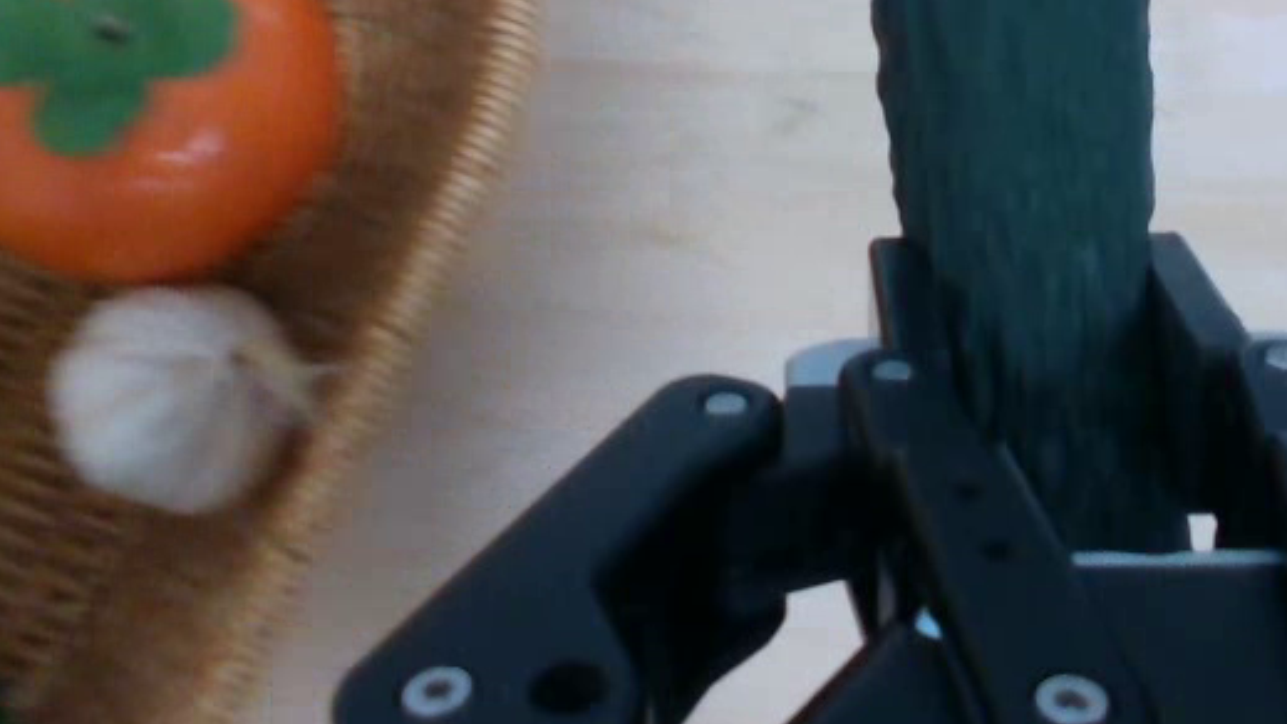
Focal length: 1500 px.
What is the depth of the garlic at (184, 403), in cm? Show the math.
Actual size: about 4.8 cm
Endpoints: (92, 311), (258, 478)
Apparent size = sqrt((258 - 92)^2 + (478 - 311)^2) = 235 px
Distance from the camera = focal length * actual size / apparent size = 1500 * 4.8 / 235 = 30.6 cm
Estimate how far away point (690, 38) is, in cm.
40.0
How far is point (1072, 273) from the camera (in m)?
0.175
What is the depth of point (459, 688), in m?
0.103
